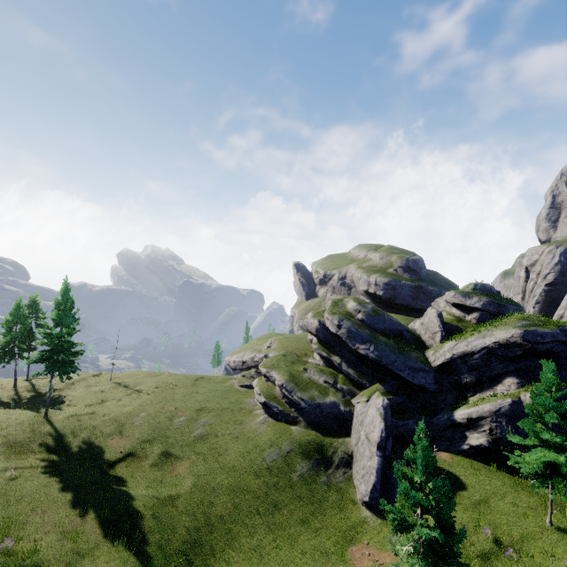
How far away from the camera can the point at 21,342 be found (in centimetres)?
4162

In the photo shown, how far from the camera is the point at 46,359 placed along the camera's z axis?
101 feet

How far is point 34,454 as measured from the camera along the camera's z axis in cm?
2558

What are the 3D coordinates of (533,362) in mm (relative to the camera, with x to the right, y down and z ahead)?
(21670, 6865, 24547)

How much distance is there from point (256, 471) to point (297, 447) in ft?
15.9

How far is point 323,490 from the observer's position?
26141 millimetres

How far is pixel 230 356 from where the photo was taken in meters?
61.1

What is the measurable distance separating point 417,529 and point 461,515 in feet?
44.2

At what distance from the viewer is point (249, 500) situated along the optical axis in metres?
24.5

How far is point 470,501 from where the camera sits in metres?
21.9

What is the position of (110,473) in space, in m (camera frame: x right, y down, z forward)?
(-15.45, 16.96, 25.30)

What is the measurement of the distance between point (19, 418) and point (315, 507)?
1223 inches

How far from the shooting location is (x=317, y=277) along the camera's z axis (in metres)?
74.0

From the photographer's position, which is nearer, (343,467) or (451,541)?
(451,541)

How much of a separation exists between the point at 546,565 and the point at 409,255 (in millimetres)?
53128

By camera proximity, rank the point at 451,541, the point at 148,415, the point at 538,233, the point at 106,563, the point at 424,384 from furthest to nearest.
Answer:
the point at 538,233
the point at 148,415
the point at 424,384
the point at 106,563
the point at 451,541

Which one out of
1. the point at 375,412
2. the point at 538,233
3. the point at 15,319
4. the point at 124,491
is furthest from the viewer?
the point at 538,233

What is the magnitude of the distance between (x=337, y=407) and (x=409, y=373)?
9102 millimetres

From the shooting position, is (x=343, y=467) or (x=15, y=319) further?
(x=15, y=319)

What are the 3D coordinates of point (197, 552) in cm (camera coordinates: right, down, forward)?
(-609, 1897, 2000)

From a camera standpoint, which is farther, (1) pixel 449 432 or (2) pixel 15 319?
(2) pixel 15 319

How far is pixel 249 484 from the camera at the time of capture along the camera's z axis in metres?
26.0

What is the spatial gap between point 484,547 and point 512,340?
15509 mm
